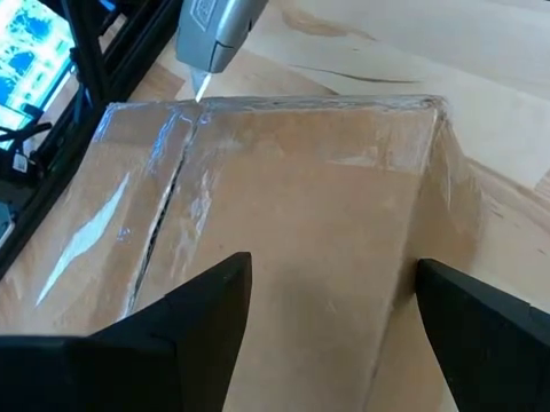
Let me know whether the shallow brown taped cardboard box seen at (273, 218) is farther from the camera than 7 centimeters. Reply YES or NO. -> YES
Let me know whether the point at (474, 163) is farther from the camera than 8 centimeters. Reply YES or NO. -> YES
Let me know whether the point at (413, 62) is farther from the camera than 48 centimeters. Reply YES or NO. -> NO
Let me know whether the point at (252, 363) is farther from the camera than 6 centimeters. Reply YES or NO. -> YES
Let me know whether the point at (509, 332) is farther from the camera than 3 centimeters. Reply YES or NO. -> YES
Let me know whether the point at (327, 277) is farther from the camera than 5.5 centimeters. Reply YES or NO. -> YES
